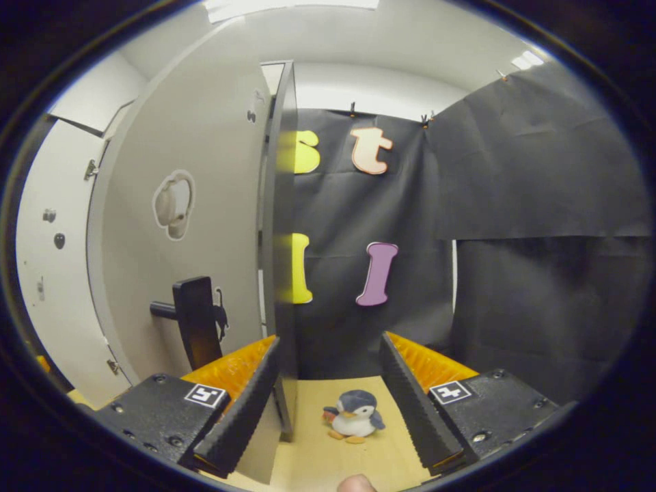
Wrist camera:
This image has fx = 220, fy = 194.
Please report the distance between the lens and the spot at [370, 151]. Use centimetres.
94.4
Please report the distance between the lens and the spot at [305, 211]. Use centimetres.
92.2
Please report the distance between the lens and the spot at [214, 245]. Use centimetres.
19.6
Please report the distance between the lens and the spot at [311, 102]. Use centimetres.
96.2
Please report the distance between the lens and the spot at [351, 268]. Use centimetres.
93.8
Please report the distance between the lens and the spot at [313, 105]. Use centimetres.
96.2
